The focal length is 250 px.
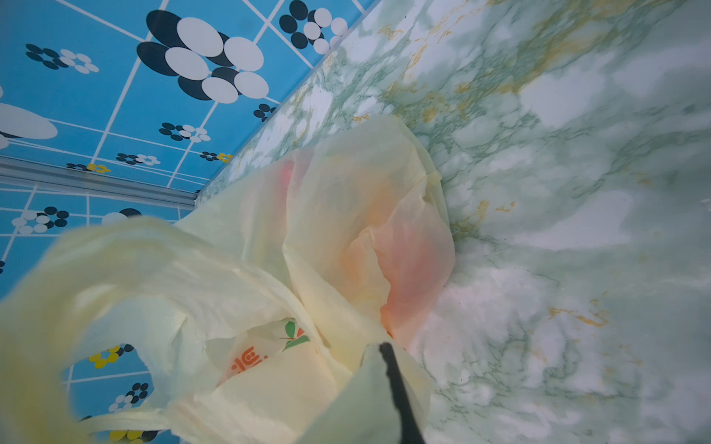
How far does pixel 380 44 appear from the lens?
30.0cm

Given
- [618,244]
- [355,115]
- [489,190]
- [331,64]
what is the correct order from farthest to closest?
1. [331,64]
2. [355,115]
3. [489,190]
4. [618,244]

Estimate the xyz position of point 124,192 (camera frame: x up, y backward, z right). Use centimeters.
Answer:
(6.0, -63.7, -63.2)

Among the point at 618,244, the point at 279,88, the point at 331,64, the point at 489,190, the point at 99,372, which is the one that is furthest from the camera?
the point at 99,372

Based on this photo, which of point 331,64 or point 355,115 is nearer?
point 355,115

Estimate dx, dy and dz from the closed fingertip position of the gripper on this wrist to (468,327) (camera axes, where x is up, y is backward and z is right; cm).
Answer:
(-2.8, -9.5, 7.5)

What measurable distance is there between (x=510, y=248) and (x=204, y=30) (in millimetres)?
477

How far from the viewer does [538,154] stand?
17.8 cm

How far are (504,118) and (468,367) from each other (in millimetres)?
181

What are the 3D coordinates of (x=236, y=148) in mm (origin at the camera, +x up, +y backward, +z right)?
(154, -593, -318)

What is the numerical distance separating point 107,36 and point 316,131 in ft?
1.04

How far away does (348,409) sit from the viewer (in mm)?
70

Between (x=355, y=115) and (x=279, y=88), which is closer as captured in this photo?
(x=355, y=115)

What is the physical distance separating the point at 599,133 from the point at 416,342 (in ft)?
0.63

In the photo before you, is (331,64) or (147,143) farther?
(147,143)

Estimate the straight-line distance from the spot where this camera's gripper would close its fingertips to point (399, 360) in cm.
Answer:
5.0

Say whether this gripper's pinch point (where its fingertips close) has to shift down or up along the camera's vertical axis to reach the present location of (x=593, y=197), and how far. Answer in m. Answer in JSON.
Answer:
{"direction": "up", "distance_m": 0.062}

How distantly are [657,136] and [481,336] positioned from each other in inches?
6.15

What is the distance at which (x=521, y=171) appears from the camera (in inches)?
7.22

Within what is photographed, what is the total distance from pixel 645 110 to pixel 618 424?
0.17 metres

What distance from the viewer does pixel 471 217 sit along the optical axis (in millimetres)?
201

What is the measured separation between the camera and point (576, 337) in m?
0.15

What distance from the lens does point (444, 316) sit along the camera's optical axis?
0.665 ft

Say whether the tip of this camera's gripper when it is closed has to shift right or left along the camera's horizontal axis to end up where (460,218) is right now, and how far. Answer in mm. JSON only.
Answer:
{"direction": "right", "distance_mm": 75}

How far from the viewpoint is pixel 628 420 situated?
0.13 m

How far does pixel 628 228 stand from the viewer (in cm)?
14.4

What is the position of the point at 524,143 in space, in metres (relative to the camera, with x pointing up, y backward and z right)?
(0.052, -0.185, 0.115)
